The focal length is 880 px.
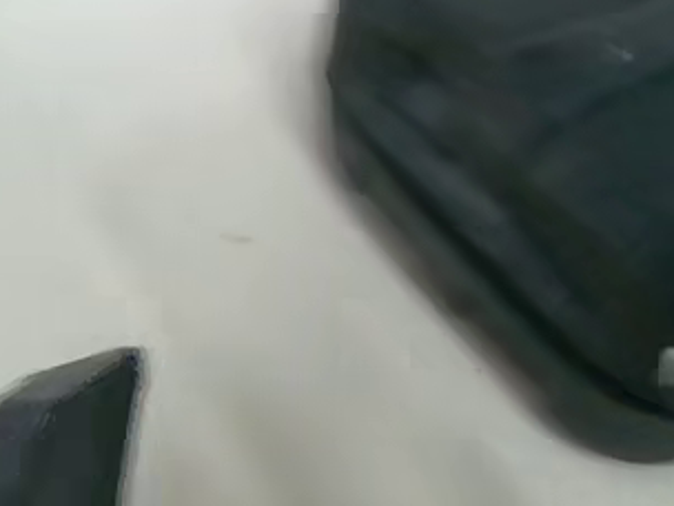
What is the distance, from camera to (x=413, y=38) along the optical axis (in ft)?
0.66

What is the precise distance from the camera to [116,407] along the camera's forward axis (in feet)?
0.32

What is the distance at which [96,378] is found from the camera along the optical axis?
0.294 ft

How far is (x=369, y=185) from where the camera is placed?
220mm

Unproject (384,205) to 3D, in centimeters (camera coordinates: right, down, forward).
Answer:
(1.2, -1.1, 21.8)

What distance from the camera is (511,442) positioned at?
0.19 m

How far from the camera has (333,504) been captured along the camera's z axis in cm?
17.6

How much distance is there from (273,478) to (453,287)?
0.204 feet

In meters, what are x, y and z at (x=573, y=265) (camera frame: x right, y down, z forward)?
(0.046, 0.003, 0.171)

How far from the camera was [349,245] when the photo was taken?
22.4cm

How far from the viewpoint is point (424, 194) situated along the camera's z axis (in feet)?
0.66

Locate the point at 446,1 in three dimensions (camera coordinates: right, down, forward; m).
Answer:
(0.024, -0.054, 0.195)

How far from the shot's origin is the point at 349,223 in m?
0.23

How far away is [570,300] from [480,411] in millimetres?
37
